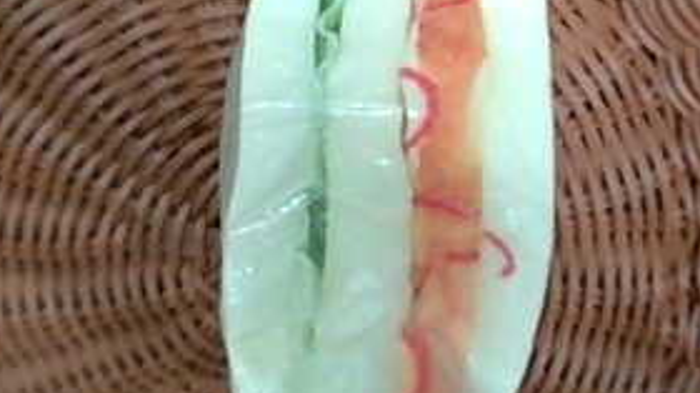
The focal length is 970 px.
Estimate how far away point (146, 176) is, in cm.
25.6
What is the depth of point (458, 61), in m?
0.148
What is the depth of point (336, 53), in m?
0.148
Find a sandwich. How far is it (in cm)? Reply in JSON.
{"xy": [393, 204], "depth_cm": 14.0}
